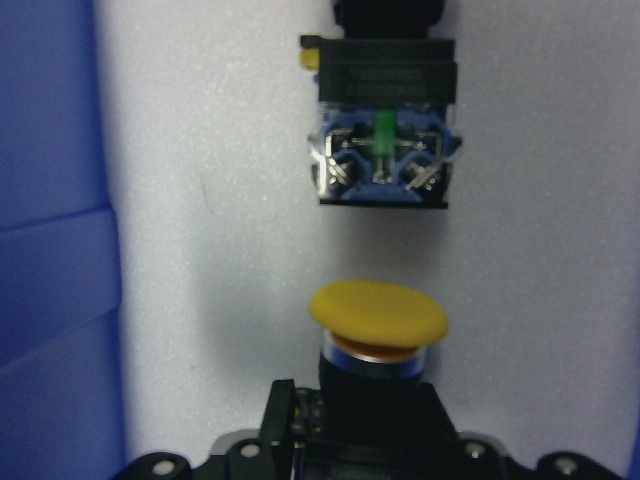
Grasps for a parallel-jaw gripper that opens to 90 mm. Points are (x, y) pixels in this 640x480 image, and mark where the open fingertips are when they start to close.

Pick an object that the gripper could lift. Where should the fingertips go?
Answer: [[278, 129], [485, 131]]

